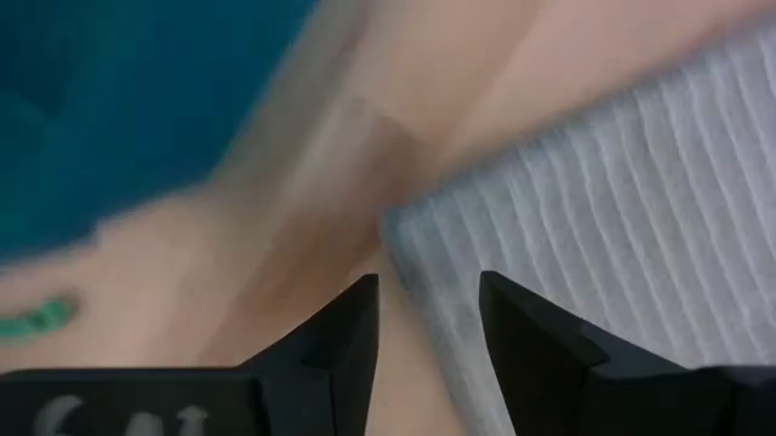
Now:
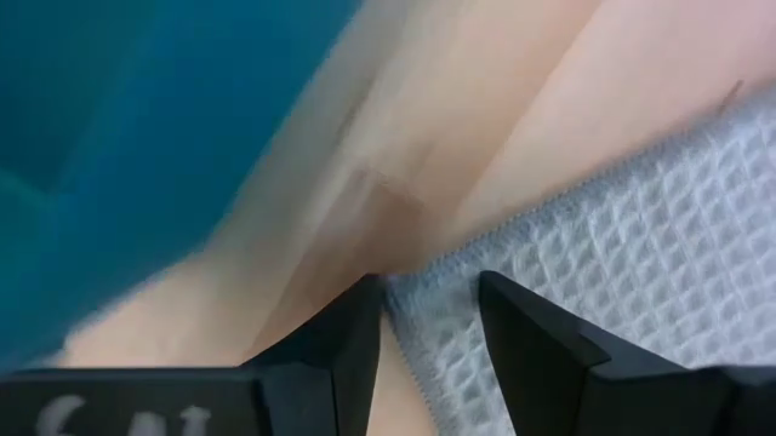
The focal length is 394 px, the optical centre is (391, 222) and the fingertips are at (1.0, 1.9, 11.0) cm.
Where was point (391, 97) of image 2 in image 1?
[384, 38]
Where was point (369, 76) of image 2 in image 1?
[362, 21]
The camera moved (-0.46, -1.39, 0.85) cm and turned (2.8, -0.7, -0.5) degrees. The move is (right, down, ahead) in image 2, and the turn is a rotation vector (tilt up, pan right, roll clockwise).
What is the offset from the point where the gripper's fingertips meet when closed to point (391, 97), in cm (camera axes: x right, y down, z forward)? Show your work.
Match in image 1: (384, 38)
Lens distortion: small
Corrected for the turn = (384, 38) rotated by (-2.8, 0.7, 0.5) degrees = (390, 61)
Shift in y = 61 - 97 = -36 px
Pixels from centre = 61 - 222 = -161 px
Depth = (focal length * move down - pixels from centre * move ahead) / shift = (394 * (-1.39) - (-161) * 0.85) / (-36) = (-547.66 - (-136.85)) / (-36) = -410.81 / (-36) = 11.4 cm
Right of the camera = (x - centre x) * depth / focal length = (391 - 391) * 11.4 / 394 = 0.0 cm
Down from the camera = (y - centre y) * depth / focal length = (97 - 222) * 11.4 / 394 = -3.6 cm
From the fingertips = (right, down, depth) - fingertips = (0.0, -3.6, 11.4) - (1.0, 1.9, 11.0) = (-1.0, -5.5, 0.4) cm
If I closed now, would that point be between the fingertips? no
